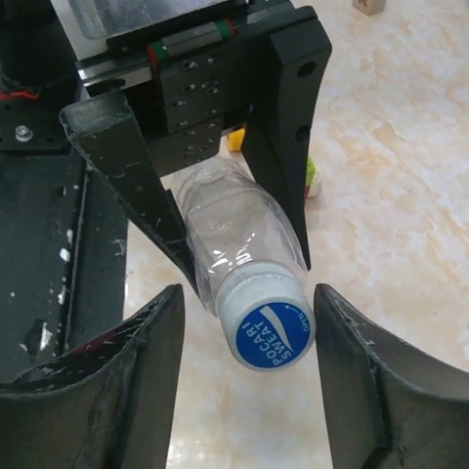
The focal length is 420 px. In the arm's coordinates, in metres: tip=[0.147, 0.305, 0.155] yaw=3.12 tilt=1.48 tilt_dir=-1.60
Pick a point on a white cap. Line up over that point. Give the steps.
White cap: at (262, 307)
Spot straight below the gripper: (249, 295)
Error right in the image ≈ 0.002 m
Error up in the image ≈ -0.012 m
Image right, in the arm's axes = (cos(yaw), sin(yaw)) = (cos(3.12), sin(3.12)) = (-1.000, 0.022)
Image up, in the arm's axes = (-sin(yaw), cos(yaw)) = (-0.022, -1.000)
Move = error right × image right + error up × image up = 0.002 × (-1.000, 0.022) + (-0.012) × (-0.022, -1.000) = (-0.002, 0.012) m
New position = tip + move = (0.147, 0.305) + (-0.002, 0.012) = (0.145, 0.317) m
Length of the move = √((-0.002)² + 0.012²) = 0.012 m
Lined up before the move (within 0.02 m)? 0.012 < 0.02, so yes
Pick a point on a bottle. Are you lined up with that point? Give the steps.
Bottle: at (244, 246)
Spot straight below the gripper: (249, 295)
Error right in the image ≈ -0.001 m
Error up in the image ≈ 0.023 m
Image right, in the arm's axes = (cos(yaw), sin(yaw)) = (cos(3.12), sin(3.12)) = (-1.000, 0.022)
Image up, in the arm's axes = (-sin(yaw), cos(yaw)) = (-0.022, -1.000)
Move = error right × image right + error up × image up = -0.001 × (-1.000, 0.022) + 0.023 × (-0.022, -1.000) = (0.000, -0.023) m
New position = tip + move = (0.147, 0.305) + (0.000, -0.023) = (0.147, 0.282) m
Length of the move = √(0.000² + (-0.023)²) = 0.023 m
Lined up (within 0.02 m)? 0.023 ≥ 0.02, so no
